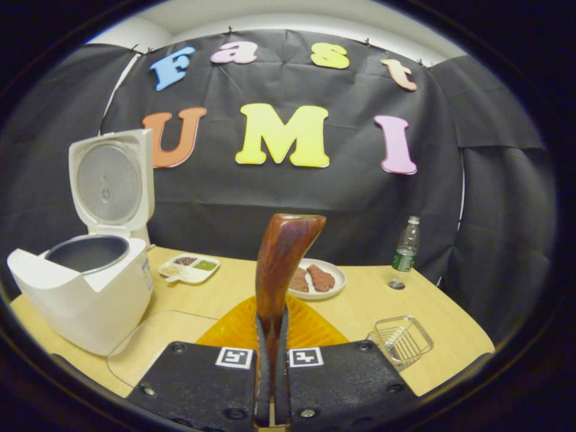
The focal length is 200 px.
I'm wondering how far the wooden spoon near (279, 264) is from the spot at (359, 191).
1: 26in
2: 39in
1
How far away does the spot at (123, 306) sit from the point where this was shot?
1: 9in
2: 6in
2
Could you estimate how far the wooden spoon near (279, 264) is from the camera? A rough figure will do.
3in
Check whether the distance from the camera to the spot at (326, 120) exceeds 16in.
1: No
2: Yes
2
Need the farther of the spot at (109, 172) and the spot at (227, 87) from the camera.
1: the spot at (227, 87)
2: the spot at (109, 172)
1
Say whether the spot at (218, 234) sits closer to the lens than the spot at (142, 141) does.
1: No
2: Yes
1
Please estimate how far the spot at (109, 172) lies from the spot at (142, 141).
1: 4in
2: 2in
1
